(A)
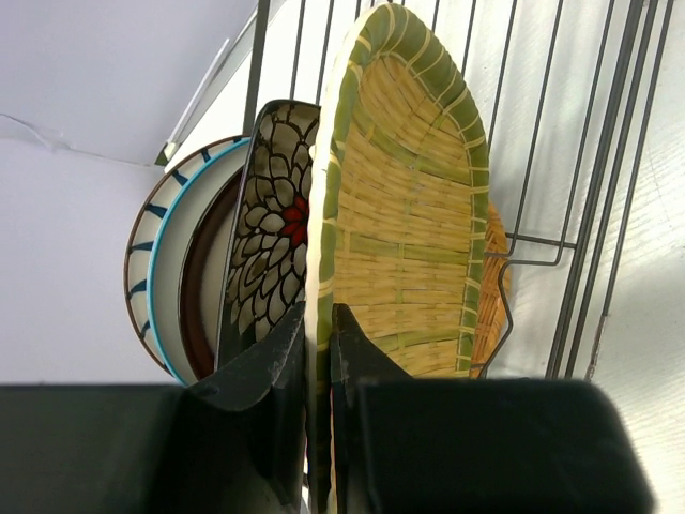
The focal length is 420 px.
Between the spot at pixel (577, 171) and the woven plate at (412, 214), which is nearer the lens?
The woven plate at (412, 214)

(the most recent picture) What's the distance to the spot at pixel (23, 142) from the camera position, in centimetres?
50.2cm

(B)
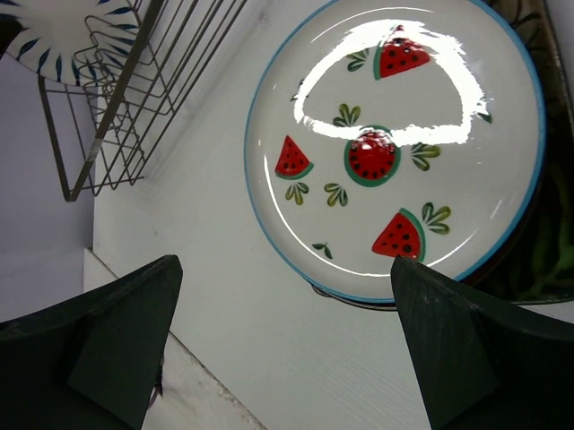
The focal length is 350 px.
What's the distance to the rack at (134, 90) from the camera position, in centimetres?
56.2cm

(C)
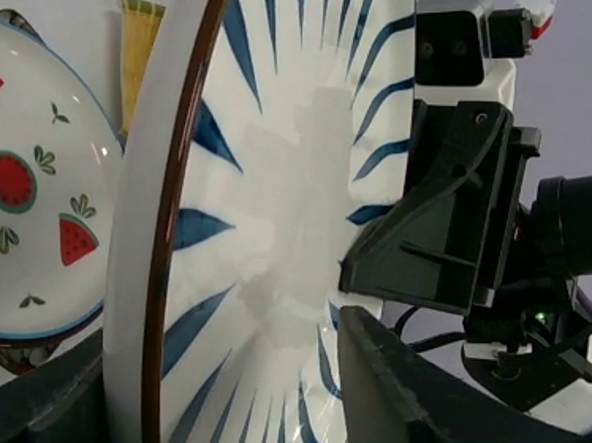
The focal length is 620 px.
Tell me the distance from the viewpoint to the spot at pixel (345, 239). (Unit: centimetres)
23.2cm

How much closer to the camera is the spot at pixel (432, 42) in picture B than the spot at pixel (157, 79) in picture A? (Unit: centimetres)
30.2cm

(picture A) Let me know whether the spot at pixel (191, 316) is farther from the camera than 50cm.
No

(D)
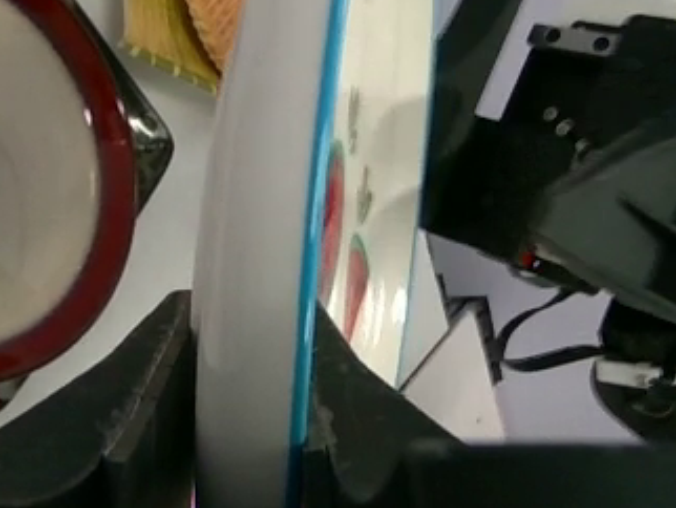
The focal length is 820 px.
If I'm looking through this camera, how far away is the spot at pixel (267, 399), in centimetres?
9.8cm

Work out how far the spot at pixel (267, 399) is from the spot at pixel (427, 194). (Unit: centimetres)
20.3cm

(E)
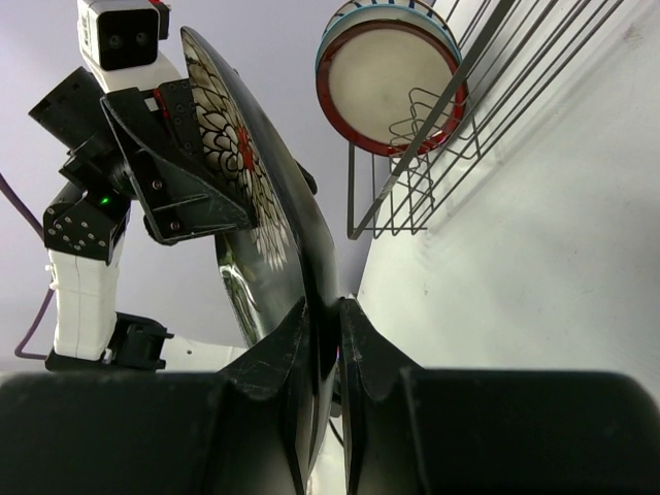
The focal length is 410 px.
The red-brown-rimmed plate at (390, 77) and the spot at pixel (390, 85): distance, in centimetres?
1.0cm

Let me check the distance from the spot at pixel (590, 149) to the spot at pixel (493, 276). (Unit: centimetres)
15.1cm

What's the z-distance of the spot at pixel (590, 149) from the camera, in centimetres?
32.6cm

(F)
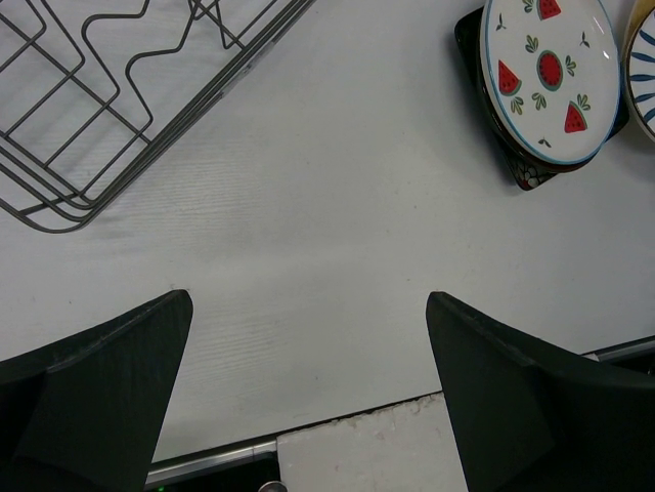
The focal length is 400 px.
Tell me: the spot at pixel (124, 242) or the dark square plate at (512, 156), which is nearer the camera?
The spot at pixel (124, 242)

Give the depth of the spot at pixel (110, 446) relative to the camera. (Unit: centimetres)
9.4cm

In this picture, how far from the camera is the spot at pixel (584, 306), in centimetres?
48.0cm

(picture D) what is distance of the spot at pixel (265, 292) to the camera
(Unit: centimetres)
9.9cm

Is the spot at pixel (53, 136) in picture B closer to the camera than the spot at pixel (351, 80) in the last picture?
No

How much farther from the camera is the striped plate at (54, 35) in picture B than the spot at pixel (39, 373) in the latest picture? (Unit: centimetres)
39.4cm

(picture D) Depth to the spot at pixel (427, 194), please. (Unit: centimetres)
29.3cm

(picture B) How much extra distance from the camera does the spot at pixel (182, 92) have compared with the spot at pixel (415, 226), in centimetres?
25.2cm

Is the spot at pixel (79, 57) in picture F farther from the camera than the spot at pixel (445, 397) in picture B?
Yes

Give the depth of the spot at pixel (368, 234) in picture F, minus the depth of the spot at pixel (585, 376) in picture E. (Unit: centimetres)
35.1cm

